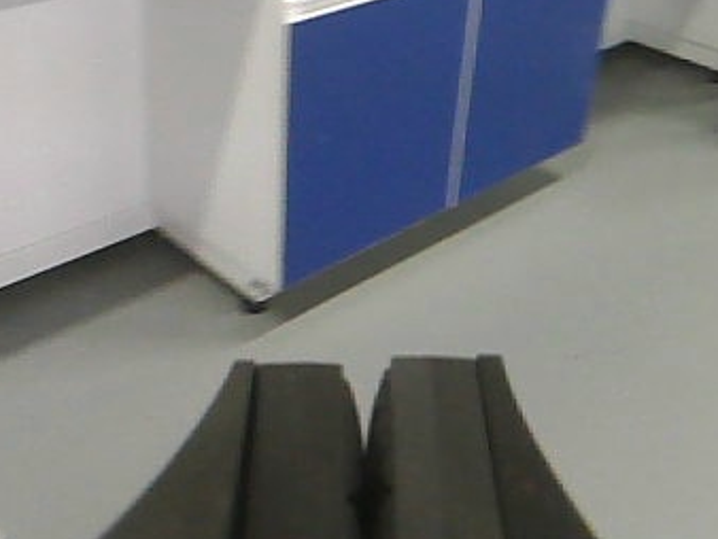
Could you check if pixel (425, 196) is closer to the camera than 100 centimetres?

no

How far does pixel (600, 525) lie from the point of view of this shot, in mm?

1332 millimetres, roughly.

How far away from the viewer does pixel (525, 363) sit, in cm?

Looks like 158.8 centimetres.

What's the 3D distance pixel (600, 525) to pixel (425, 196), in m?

0.629 metres or so.

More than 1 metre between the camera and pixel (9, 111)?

yes

